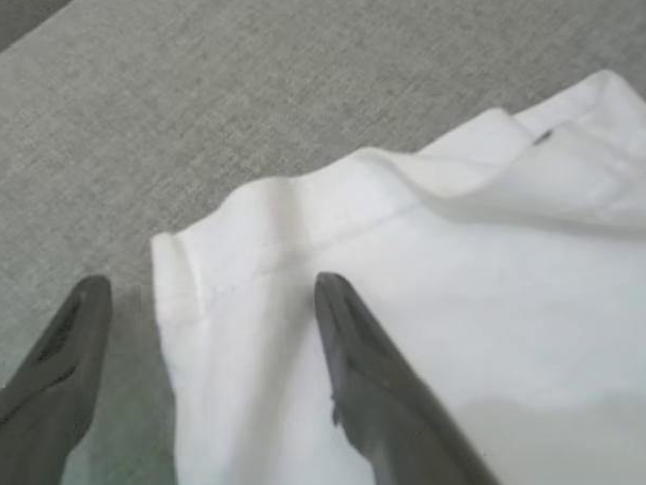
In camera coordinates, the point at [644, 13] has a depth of 14 cm.
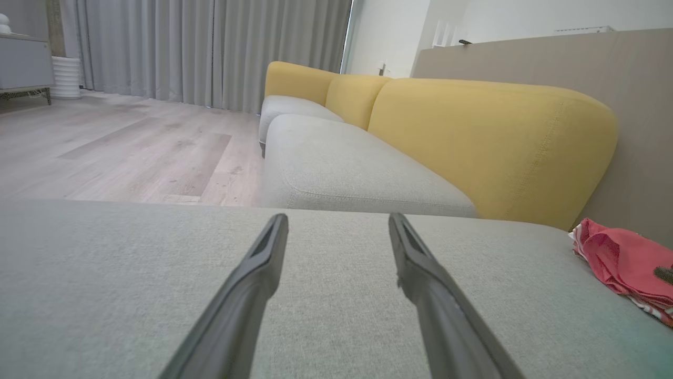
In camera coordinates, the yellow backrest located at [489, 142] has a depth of 74 cm.
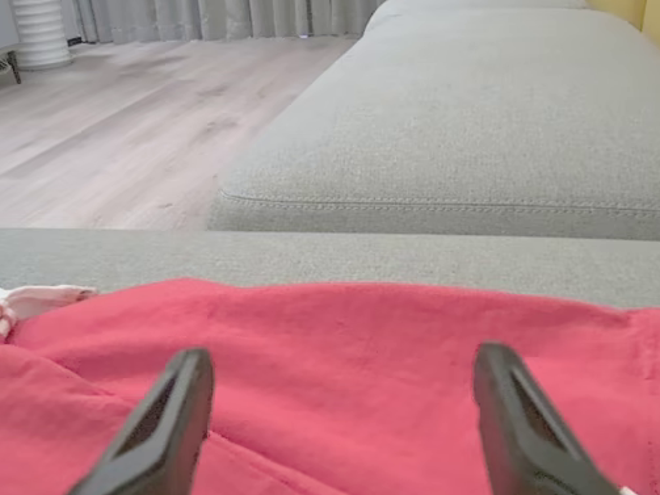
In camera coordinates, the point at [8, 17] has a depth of 279 cm.
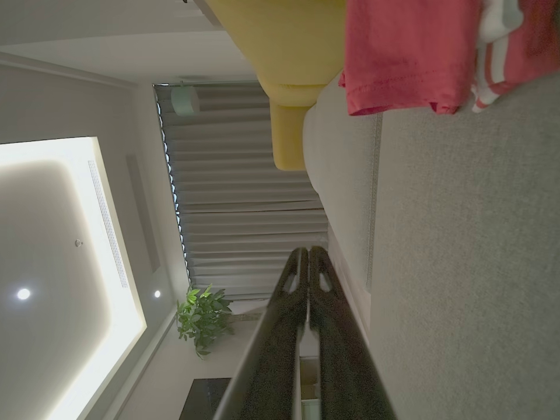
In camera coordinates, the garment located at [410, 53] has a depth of 18 cm.
